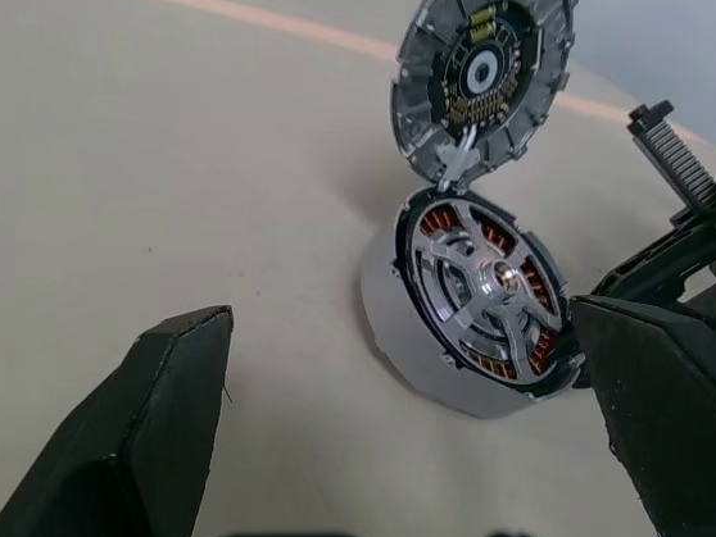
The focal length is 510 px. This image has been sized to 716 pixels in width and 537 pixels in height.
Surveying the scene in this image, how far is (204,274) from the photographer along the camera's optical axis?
17.7 centimetres

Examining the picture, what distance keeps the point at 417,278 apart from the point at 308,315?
4.3 cm

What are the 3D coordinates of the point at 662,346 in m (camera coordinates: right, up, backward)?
(0.045, -0.012, -0.076)

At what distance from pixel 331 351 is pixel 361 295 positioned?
35 mm

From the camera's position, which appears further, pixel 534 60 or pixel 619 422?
pixel 534 60

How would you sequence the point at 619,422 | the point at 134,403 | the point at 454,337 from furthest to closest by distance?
the point at 454,337 → the point at 619,422 → the point at 134,403

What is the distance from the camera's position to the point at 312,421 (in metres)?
0.156

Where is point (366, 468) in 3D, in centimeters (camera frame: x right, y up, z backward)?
(0.2, -6.0, -15.3)

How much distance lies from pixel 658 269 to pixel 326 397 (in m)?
0.139

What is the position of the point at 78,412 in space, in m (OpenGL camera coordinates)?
(-0.036, -0.019, -0.065)

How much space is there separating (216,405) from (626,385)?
0.073 metres

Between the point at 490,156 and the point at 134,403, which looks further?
the point at 490,156

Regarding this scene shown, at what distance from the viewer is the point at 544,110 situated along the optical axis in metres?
0.219

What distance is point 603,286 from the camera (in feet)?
0.686

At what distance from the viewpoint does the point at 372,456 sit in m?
0.157

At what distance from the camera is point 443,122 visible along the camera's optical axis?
0.659ft

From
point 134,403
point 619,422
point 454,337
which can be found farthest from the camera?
point 454,337

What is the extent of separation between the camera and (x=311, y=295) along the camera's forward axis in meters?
0.194

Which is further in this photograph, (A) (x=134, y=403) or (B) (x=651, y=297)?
(B) (x=651, y=297)

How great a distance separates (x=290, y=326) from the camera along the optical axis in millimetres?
180

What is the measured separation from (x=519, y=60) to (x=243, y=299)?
141 millimetres

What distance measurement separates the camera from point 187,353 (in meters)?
0.079

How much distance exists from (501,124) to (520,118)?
0.40 inches
